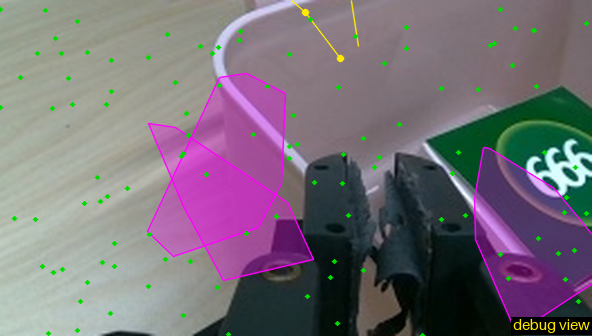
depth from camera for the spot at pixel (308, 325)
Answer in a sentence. From where the picture was taken, the spot at pixel (308, 325) is about 6.0 centimetres away.
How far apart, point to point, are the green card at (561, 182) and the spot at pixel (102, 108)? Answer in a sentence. distance from the green card at (561, 182) to the spot at pixel (102, 108) is roughly 24.6 centimetres
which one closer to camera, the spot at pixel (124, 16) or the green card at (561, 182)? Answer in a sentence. Between the spot at pixel (124, 16) and the green card at (561, 182), the lens is nearest to the green card at (561, 182).
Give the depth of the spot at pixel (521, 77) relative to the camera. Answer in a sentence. The distance from the camera to the spot at pixel (521, 77) is 27.8 centimetres.
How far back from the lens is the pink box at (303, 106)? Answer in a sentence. From the viewpoint of this photo, the pink box at (303, 106) is 19.5 centimetres away.
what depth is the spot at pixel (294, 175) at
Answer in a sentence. In camera coordinates, the spot at pixel (294, 175) has a depth of 10.4 centimetres.
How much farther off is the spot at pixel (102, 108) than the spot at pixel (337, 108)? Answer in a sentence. The difference in camera distance, the spot at pixel (102, 108) minus the spot at pixel (337, 108), is 8.1 centimetres.
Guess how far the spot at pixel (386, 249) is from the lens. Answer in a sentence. From where the picture was taken, the spot at pixel (386, 249) is about 8.8 centimetres away.
